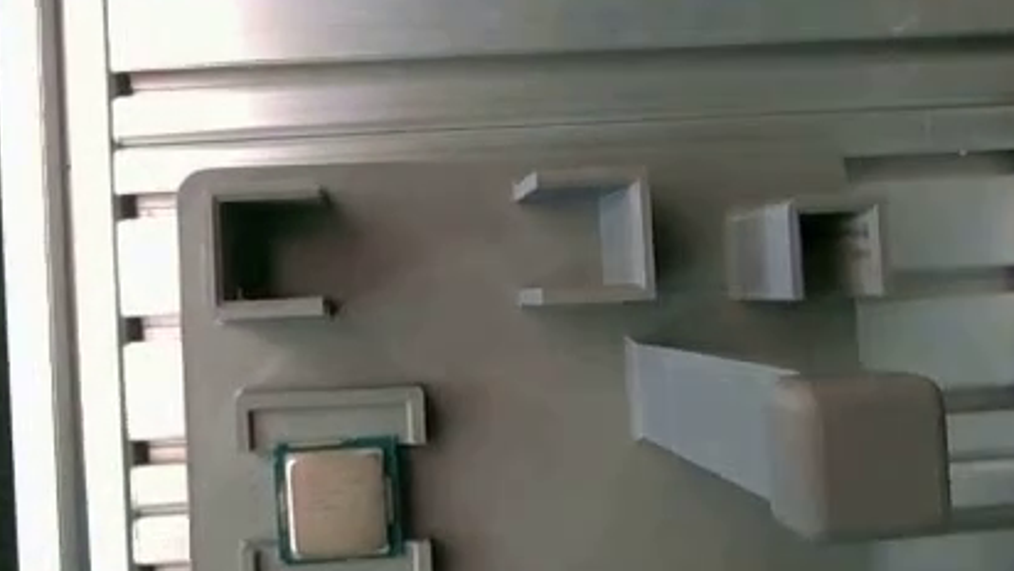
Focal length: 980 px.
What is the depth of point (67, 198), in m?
0.323
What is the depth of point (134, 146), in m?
0.321
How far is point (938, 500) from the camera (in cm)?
17.5
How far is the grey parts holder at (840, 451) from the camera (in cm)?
18.5
